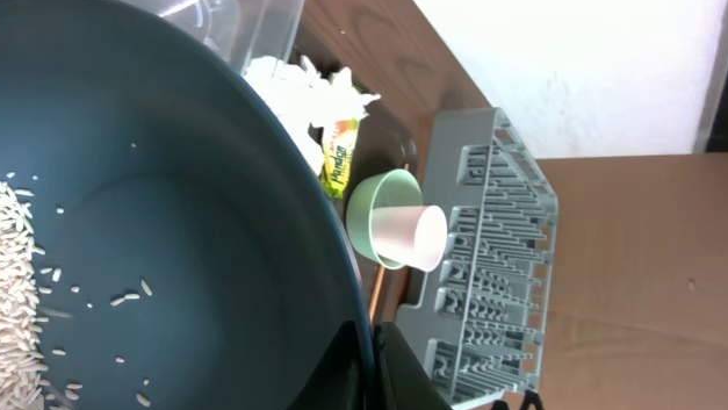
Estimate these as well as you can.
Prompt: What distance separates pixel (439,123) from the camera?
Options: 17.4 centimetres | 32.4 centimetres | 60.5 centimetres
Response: 60.5 centimetres

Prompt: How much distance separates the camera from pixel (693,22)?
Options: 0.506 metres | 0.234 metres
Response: 0.506 metres

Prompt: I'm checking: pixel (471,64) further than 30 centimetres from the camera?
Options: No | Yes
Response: Yes

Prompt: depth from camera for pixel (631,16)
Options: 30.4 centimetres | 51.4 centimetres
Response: 51.4 centimetres

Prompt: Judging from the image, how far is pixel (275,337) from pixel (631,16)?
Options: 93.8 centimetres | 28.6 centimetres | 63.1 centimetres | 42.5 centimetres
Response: 63.1 centimetres

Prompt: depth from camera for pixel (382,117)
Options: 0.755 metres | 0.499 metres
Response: 0.499 metres

